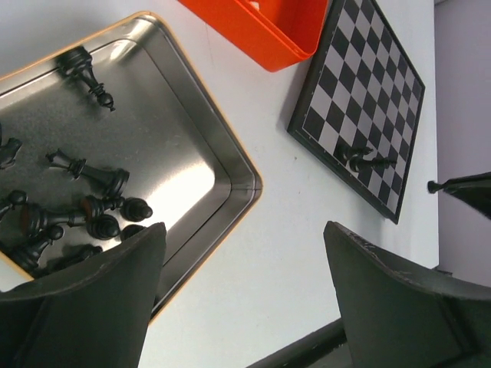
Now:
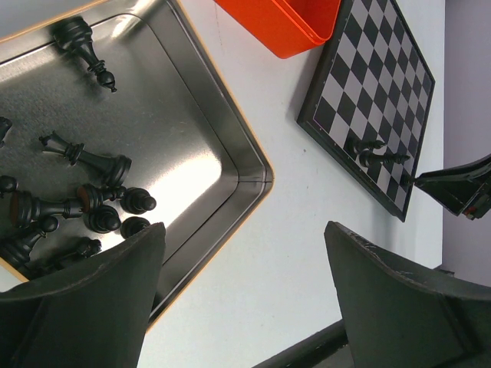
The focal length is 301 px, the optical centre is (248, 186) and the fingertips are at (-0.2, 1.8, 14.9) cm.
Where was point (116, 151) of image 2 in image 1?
[115, 165]
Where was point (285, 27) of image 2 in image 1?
[272, 44]
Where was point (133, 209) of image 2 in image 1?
[132, 218]
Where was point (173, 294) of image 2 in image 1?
[170, 294]
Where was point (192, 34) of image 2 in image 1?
[183, 57]
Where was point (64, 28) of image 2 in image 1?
[68, 57]
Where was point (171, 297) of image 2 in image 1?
[168, 297]
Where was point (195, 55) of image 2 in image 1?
[186, 75]
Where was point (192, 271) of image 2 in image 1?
[187, 273]
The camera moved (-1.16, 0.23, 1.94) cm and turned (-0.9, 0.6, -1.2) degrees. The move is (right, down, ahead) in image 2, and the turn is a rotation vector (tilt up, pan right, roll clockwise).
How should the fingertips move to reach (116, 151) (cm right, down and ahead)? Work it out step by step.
In image 1: (115, 165)
Lens distortion: small
Without the rotation = (115, 165) rotated by (0.9, -0.6, 1.2) degrees = (112, 157)
Disparity in y = 157 - 151 = 6 px, too small to triangulate
Depth by eye ~ 23.1 cm
Right of the camera = (x - centre x) * depth / focal length = (116 - 248) * 23.1 / 301 = -10.1 cm
Down from the camera = (y - centre y) * depth / focal length = (151 - 186) * 23.1 / 301 = -2.7 cm
From the fingertips = (right, down, depth) - fingertips = (-10.1, -2.7, 23.1) - (-0.2, 1.8, 14.9) = (-9.9, -4.5, 8.2) cm
Between the fingers? no
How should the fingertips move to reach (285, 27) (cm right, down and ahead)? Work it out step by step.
In image 1: (272, 44)
Lens distortion: small
Without the rotation = (272, 44) rotated by (0.9, -0.6, 1.2) degrees = (272, 39)
Disparity in x = 272 - 285 = -13 px
Pixels from centre = 272 - 248 = 24 px
Depth = (focal length * move right - pixels from centre * move ahead) / disparity = (301 * (-1.16) - 24 * 1.94) / (-13) = (-349.16 - 46.56) / (-13) = -395.72 / (-13) = 30.4 cm
Right of the camera ~ 3.9 cm
Down from the camera ~ -16.2 cm
From the fingertips = (right, down, depth) - fingertips = (3.9, -16.2, 30.4) - (-0.2, 1.8, 14.9) = (4.1, -18.0, 15.5) cm
Between the fingers? no
